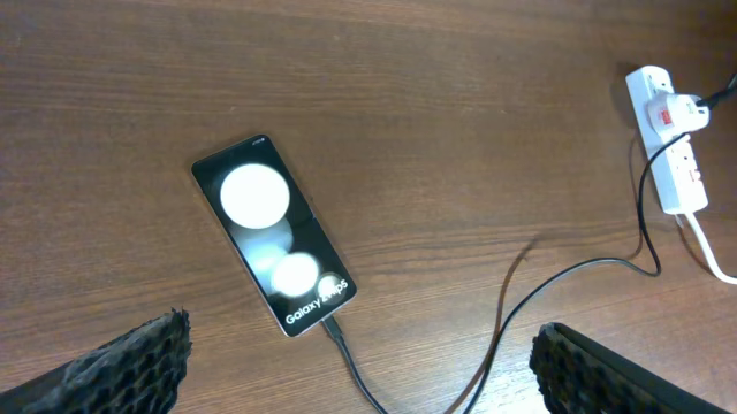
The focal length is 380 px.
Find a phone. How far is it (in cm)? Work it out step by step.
Pixel: (301, 276)
Opposite edges: (226, 148), (324, 316)
Span in the image = √((324 − 226)² + (316 − 148)²) = 194 px
Actual span ≈ 16.4 cm
Distance from the camera = focal length × actual span ÷ span in the image = 380 × 16.4 ÷ 194 = 32.1 cm
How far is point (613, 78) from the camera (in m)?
0.53
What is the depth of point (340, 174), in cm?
35.4
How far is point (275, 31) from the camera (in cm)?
36.3
